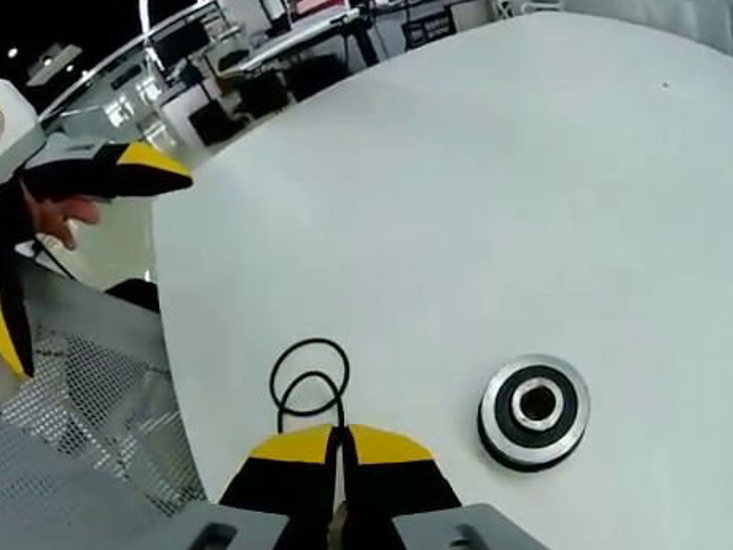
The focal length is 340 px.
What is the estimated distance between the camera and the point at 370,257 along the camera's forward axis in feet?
0.676

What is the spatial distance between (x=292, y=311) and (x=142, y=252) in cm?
241.6

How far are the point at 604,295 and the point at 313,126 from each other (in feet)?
1.244

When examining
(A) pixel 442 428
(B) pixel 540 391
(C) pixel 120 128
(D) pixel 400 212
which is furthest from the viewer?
(C) pixel 120 128

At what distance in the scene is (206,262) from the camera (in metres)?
0.264

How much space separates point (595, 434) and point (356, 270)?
15.6cm

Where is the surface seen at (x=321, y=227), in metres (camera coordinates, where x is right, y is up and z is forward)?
(-0.033, 0.035, 0.243)

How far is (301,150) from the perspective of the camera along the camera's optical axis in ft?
1.173

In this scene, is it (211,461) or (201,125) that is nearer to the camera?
(211,461)

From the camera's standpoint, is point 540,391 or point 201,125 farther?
point 201,125

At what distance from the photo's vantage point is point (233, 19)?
140.57 inches

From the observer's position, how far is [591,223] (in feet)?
0.551

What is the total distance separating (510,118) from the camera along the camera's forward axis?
0.272m

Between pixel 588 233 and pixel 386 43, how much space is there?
6.355 ft

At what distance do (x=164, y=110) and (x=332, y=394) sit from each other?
365.3 centimetres

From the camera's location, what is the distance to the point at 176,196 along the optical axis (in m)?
0.411

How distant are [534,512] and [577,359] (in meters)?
0.067

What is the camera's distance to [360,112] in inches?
15.14

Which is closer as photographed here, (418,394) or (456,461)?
(456,461)

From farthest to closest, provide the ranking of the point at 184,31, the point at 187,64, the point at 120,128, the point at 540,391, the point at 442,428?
1. the point at 120,128
2. the point at 187,64
3. the point at 184,31
4. the point at 442,428
5. the point at 540,391

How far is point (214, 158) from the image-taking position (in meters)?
0.462

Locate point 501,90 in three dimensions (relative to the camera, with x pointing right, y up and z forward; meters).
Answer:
(0.159, 0.208, 0.324)

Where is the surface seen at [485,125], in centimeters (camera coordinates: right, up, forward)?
(11.2, 13.6, 27.7)
